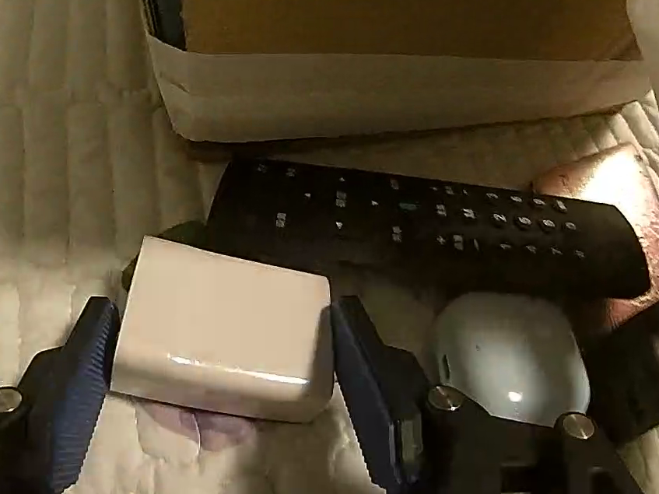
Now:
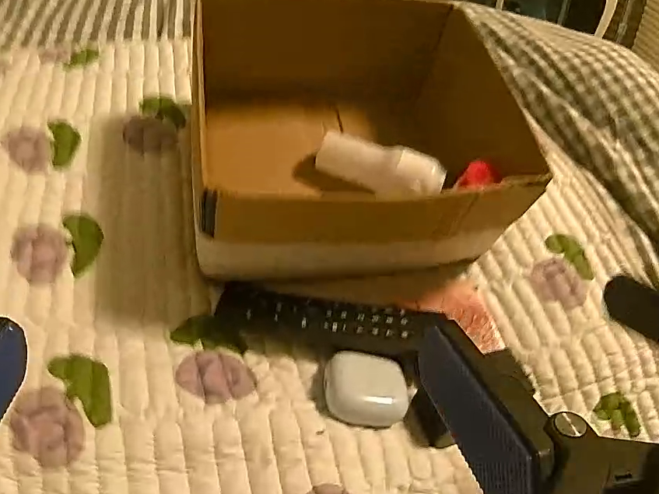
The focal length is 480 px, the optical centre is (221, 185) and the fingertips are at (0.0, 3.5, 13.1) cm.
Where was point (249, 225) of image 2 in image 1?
[251, 8]
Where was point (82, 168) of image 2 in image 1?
out of view
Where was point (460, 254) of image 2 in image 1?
[599, 101]
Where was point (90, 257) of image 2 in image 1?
out of view
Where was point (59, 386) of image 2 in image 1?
out of view
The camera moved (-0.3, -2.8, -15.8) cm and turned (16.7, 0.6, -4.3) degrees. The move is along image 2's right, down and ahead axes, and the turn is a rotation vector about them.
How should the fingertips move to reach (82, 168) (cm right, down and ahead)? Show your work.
In image 1: out of view, so can't triangulate
Depth ~ 35.9 cm
Right of the camera ~ -10.6 cm
Down from the camera ~ -1.4 cm
Offset = (right, down, depth) - fingertips = (-10.6, -1.4, 35.9) - (0.0, 3.5, 13.1) = (-10.6, -4.9, 22.8) cm
Between the fingers? no
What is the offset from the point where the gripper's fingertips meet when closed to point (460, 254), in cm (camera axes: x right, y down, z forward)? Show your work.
In image 1: (599, 101)
Lens distortion: too large to triangulate
Depth ~ 30.5 cm
Right of the camera ~ 16.9 cm
Down from the camera ~ 4.8 cm
Offset = (right, down, depth) - fingertips = (16.9, 4.8, 30.5) - (0.0, 3.5, 13.1) = (16.9, 1.3, 17.4) cm
Between the fingers? no
